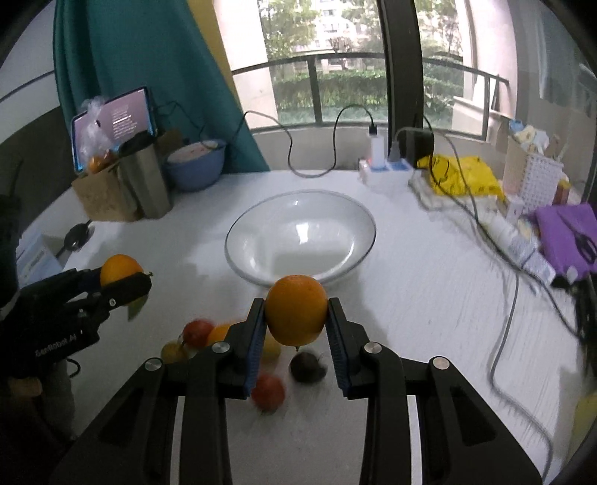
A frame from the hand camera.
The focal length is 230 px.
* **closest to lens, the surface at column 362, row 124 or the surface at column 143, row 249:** The surface at column 143, row 249.
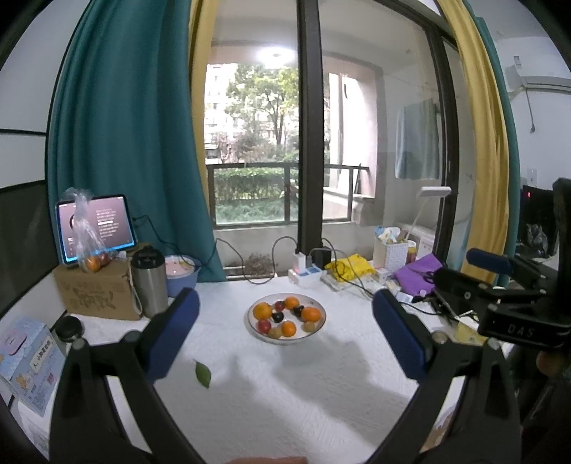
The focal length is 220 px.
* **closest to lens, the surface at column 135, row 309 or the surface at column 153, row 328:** The surface at column 153, row 328.
